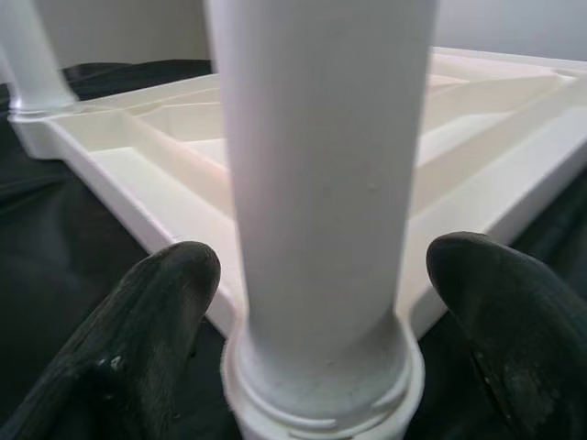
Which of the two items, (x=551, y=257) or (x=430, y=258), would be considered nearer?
(x=430, y=258)

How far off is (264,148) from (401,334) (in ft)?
0.192

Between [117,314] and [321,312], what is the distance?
3.8 cm

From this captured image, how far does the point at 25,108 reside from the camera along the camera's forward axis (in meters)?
0.301

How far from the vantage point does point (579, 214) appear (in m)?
0.189

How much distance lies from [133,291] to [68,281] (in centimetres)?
13.8

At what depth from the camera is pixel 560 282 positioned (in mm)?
68

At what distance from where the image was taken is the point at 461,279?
0.083m

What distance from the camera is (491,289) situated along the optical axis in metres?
0.073

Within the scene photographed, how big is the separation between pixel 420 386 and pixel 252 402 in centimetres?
3.9

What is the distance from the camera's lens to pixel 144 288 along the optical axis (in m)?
0.067

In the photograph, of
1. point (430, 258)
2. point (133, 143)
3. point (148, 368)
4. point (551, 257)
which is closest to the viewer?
point (148, 368)

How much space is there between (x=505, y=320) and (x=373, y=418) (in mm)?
34

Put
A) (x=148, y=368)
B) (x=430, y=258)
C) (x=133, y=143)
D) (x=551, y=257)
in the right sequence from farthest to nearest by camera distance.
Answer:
(x=133, y=143) > (x=551, y=257) > (x=430, y=258) > (x=148, y=368)

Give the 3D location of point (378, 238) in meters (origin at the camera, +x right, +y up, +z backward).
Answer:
(0.017, -0.004, -0.072)

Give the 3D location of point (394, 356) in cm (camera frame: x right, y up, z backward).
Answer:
(2.4, -3.3, -8.7)

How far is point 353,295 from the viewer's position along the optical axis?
76 millimetres

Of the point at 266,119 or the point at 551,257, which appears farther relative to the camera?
the point at 551,257

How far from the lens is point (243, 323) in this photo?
9.7 cm

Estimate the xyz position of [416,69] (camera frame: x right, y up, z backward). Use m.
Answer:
(0.021, 0.024, -0.061)

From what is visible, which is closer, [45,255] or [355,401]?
[355,401]

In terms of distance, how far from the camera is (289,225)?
67mm

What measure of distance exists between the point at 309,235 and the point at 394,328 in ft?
0.128
